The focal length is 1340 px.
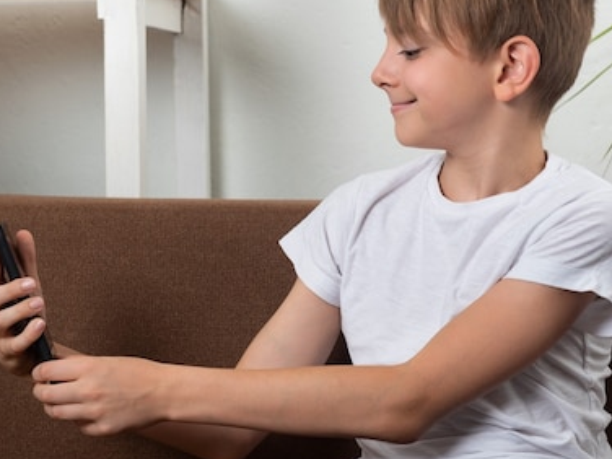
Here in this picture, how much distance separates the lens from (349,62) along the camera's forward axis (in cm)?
230

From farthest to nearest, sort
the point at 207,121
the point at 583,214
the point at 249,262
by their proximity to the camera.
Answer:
the point at 207,121
the point at 249,262
the point at 583,214

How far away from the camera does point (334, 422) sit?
3.58ft

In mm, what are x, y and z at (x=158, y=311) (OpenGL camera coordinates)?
(-148, -83, -1362)

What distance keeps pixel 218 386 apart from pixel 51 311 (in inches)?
13.5

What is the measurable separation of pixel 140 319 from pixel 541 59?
48 cm

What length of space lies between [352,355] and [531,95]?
291 mm

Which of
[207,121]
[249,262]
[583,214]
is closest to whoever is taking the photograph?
[583,214]

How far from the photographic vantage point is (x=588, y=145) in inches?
88.8

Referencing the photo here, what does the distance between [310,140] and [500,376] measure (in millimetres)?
1267

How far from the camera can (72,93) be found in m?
2.39

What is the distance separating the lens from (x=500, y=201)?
1188 mm

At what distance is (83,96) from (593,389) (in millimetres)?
1424

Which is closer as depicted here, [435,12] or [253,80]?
[435,12]

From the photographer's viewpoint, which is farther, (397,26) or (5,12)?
(5,12)

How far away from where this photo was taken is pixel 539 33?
1.20m

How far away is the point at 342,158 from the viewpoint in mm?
2321

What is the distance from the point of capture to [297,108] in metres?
2.32

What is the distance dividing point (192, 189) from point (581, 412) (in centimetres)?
125

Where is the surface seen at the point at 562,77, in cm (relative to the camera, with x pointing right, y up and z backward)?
(24, 14, -122)

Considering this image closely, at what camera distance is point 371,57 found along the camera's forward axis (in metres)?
2.29

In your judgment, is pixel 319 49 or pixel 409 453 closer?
pixel 409 453

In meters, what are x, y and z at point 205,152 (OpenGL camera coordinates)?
(-0.17, 0.13, -2.28)
